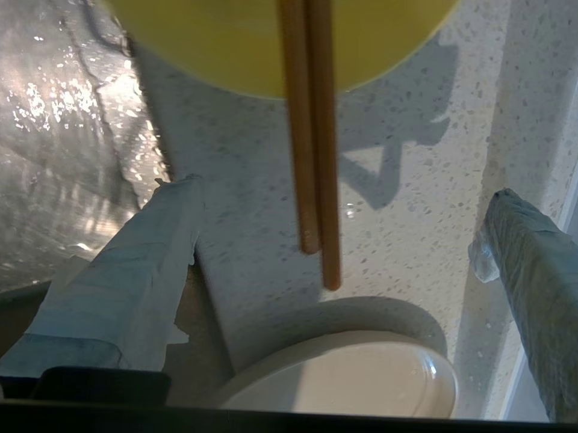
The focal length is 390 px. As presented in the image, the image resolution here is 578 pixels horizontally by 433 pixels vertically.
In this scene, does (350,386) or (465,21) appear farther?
(350,386)

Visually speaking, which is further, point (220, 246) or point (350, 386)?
point (350, 386)

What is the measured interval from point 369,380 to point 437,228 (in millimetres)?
117

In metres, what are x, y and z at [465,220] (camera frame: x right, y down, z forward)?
(0.102, 0.002, 0.220)

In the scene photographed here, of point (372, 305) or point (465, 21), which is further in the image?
point (372, 305)

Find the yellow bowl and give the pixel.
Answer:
(223, 48)

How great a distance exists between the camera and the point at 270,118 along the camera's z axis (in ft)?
0.57

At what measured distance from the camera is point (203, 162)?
0.17 metres

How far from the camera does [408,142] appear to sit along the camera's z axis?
0.635 feet

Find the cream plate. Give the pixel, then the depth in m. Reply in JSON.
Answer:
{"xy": [343, 376], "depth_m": 0.252}

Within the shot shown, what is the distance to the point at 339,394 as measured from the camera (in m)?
0.26

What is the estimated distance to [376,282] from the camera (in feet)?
0.73

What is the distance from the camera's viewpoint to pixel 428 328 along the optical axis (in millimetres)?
249

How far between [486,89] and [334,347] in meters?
0.16

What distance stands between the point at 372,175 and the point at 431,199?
40mm

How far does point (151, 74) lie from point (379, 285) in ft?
0.52

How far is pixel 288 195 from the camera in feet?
0.64

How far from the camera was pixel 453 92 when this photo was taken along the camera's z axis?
186mm

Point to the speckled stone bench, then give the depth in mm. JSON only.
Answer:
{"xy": [415, 198], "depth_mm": 207}

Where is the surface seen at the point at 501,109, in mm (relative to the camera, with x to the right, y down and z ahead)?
(109, -55, 194)
